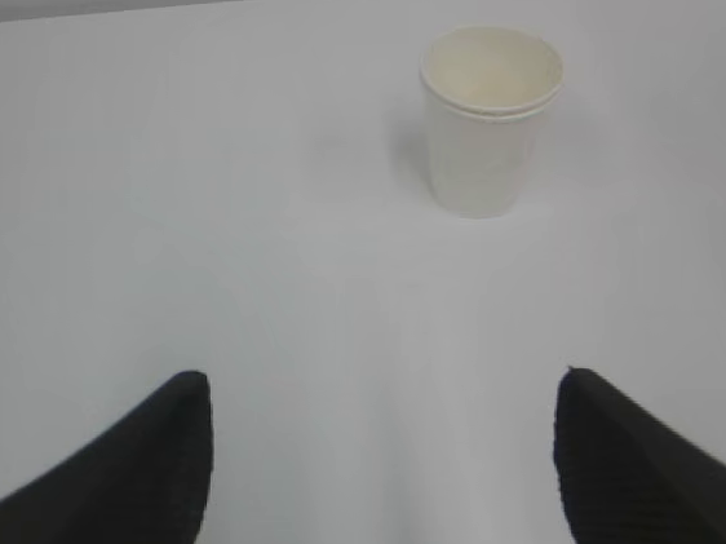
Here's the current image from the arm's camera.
### For this image, determine the depth of the surface at (103, 269). Roughly is fine.
35 cm

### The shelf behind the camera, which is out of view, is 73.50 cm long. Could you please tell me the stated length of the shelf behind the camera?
73.50 cm

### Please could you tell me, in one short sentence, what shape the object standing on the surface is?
It is round and tapered, wider at the top than at the bottom.

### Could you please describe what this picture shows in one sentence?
A pale, cup-like object stands on a plain, light-coloured surface, with two dark gripper fingers visible at the bottom corners.

### So how far away from us is the paper cup at (488, 118) in this picture? Roughly is fine.
30 cm

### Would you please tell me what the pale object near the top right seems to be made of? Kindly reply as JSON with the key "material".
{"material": "paper or plastic"}

